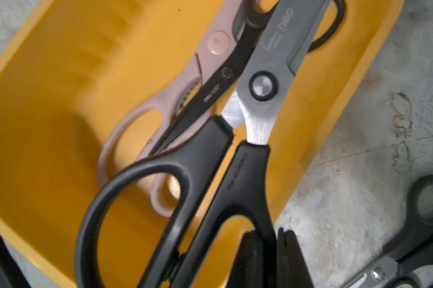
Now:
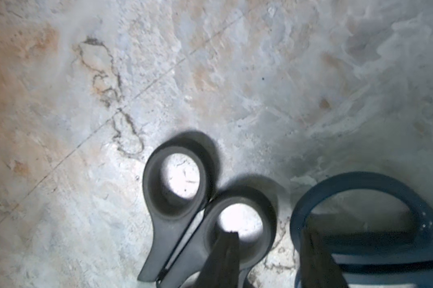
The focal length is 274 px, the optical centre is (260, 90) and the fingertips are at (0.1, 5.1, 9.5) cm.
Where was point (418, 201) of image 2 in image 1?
out of view
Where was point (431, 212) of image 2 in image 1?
out of view
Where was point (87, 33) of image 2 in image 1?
[401, 90]
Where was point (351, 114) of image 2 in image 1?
out of view
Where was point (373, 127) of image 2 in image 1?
out of view
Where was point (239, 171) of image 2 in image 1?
out of view
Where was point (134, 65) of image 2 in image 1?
[423, 121]
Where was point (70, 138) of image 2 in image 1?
[363, 144]
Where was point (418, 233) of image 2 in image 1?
out of view
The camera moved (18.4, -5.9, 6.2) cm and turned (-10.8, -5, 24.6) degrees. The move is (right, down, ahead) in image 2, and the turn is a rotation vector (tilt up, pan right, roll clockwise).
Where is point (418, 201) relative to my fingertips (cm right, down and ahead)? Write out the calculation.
Match in image 1: out of view, so can't triangulate
Depth by eye ~ 10.9 cm
Right of the camera ~ 6.3 cm
Down from the camera ~ 4.1 cm
From the fingertips = (right, down, depth) - fingertips = (6.3, 4.1, 10.9) - (0.1, 5.1, 9.5) = (6.2, -1.0, 1.4) cm
Between the fingers? no
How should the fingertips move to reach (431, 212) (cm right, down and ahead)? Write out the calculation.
Match in image 1: out of view, so can't triangulate
Depth by eye ~ 10.9 cm
Right of the camera ~ 6.8 cm
Down from the camera ~ 4.5 cm
From the fingertips = (right, down, depth) - fingertips = (6.8, 4.5, 10.9) - (0.1, 5.1, 9.5) = (6.7, -0.6, 1.4) cm
Between the fingers? no
